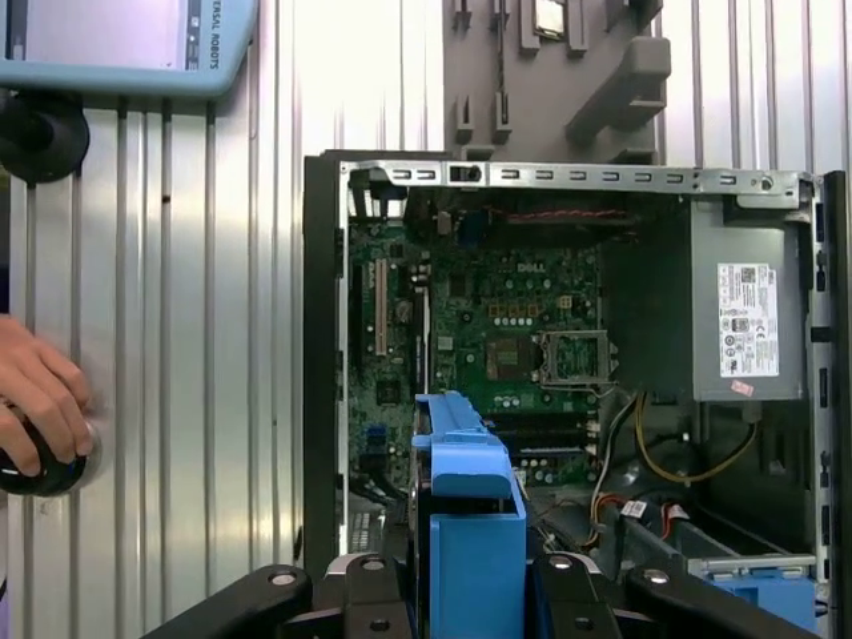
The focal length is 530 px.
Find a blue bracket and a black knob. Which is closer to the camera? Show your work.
Blue bracket: pixel (477, 549), depth: about 11.7 cm
Black knob: pixel (57, 475), depth: about 43.7 cm
Comparison: 11.7 < 43.7
Answer: blue bracket
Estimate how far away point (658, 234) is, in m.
0.401
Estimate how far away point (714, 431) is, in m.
0.492
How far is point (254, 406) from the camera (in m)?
0.492
